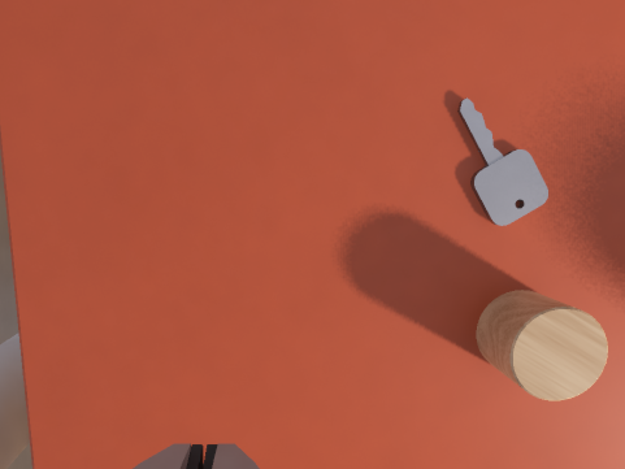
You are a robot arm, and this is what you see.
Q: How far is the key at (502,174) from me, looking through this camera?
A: 231 millimeters
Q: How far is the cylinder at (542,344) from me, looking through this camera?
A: 210 millimeters
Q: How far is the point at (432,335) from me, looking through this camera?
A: 239 millimeters
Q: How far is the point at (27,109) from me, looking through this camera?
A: 209 millimeters
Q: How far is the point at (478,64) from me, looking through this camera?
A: 229 millimeters
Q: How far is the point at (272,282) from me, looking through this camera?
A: 228 millimeters
